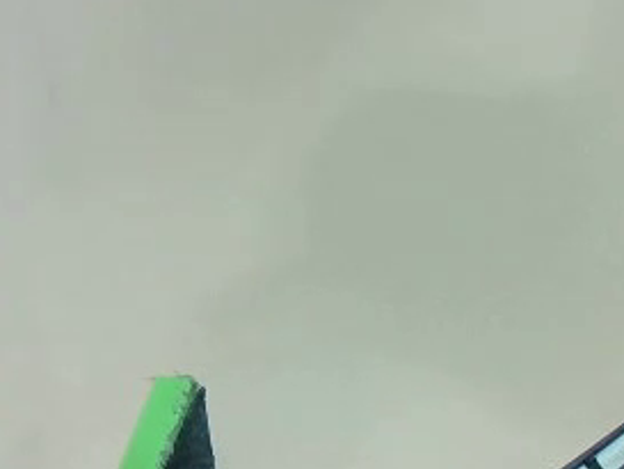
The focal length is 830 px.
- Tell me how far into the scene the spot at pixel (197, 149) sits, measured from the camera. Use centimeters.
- Around 33.0 centimeters
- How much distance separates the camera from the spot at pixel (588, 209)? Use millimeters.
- Around 357 millimeters
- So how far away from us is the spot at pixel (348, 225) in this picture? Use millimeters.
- Around 348 millimeters
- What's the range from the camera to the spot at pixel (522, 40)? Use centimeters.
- Around 32.6 centimeters
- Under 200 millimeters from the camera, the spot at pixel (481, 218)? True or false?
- False
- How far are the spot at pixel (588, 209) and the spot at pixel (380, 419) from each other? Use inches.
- Around 5.5 inches
